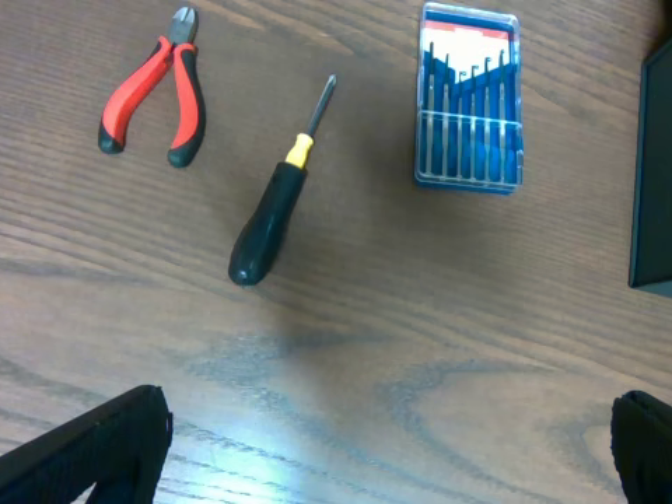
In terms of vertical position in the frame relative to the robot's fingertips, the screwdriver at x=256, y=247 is further up.
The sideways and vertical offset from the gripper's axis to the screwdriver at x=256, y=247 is 7.7 cm to the left and 3.9 cm down.
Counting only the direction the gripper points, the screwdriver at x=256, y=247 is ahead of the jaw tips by 16.3 cm.
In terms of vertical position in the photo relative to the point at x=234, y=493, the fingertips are further up.
